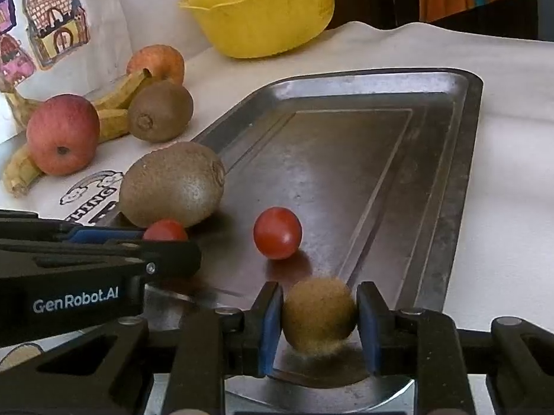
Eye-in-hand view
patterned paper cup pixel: Not in the image
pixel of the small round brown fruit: (x=316, y=313)
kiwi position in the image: (x=173, y=184)
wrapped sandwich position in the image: Not in frame
